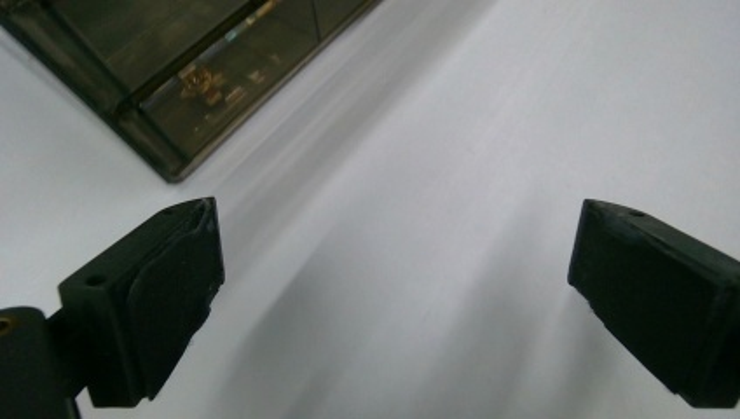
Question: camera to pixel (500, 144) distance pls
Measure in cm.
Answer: 13.7 centimeters

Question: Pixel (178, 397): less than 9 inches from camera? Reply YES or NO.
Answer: YES

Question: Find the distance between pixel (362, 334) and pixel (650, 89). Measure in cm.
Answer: 14.2 centimeters

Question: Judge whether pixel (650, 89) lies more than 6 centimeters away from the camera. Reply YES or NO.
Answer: YES

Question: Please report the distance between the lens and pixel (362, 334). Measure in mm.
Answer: 111 millimeters

